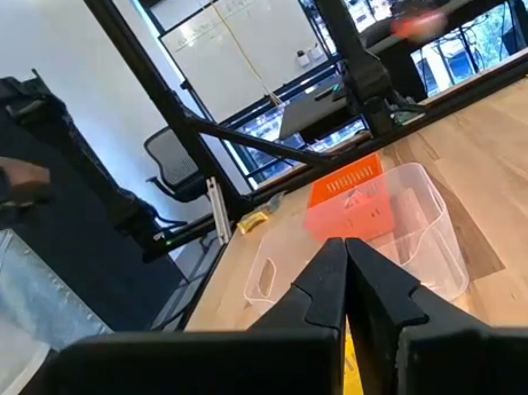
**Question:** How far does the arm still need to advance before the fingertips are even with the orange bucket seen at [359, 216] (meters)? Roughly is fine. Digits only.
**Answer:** 0.31

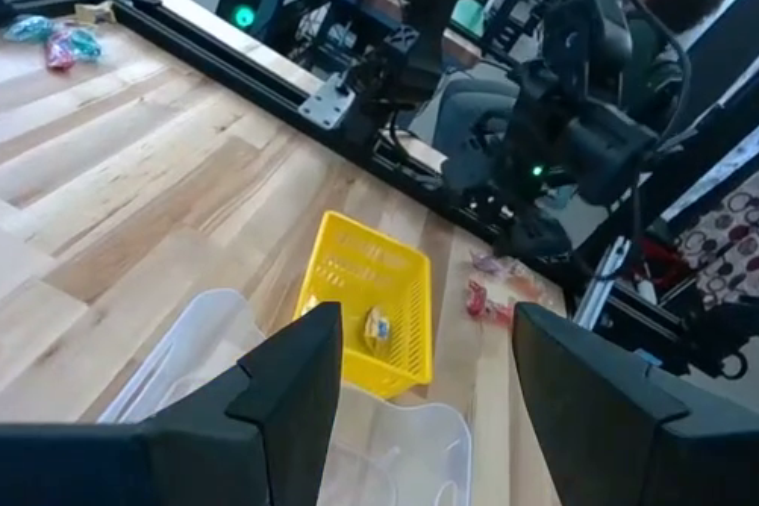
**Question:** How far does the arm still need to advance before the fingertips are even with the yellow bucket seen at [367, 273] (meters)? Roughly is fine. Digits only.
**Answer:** 0.35

